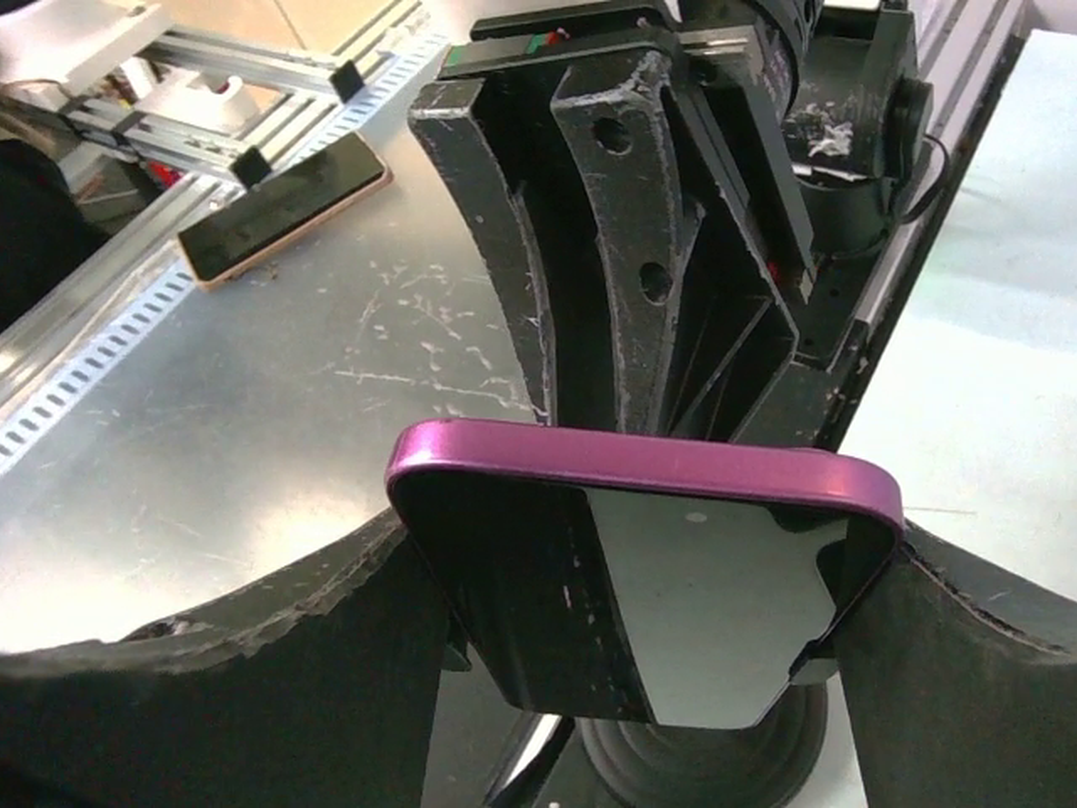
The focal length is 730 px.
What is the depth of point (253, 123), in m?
0.649
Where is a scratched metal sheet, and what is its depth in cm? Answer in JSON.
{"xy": [206, 470], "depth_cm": 44.2}
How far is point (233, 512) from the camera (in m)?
0.422
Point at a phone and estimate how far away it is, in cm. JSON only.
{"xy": [310, 192], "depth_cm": 56.0}
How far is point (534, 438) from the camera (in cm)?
9.4
